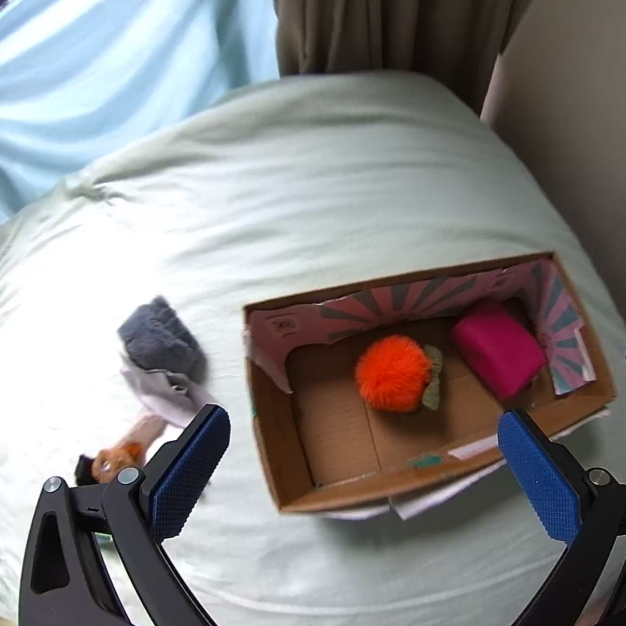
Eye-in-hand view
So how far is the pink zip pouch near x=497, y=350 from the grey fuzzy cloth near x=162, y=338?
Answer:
30.2 cm
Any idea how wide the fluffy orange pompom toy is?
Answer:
6.5 cm
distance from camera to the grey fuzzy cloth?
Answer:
25.2 cm
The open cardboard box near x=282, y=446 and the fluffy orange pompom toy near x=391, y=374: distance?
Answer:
10.2 cm
